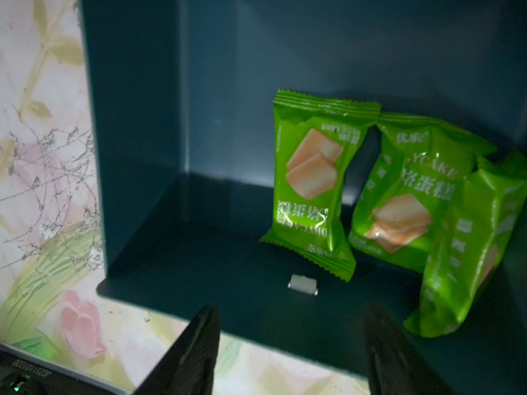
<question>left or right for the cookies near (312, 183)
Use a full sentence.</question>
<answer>For alignment with the cookies near (312, 183), the direction of travel is right.</answer>
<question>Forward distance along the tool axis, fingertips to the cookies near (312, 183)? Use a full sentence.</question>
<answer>The gripper's remaining advance to be level with the cookies near (312, 183) is 5.4 cm.</answer>
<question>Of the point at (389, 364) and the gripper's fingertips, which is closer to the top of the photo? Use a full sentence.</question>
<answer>The gripper's fingertips are closer to the top edge than the point at (389, 364).</answer>
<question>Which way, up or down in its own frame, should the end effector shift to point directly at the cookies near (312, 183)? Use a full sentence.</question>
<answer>To aim directly at the cookies near (312, 183), the end effector must shift, in its own frame, up.</answer>
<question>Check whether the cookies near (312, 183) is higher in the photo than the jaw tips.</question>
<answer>Yes.</answer>
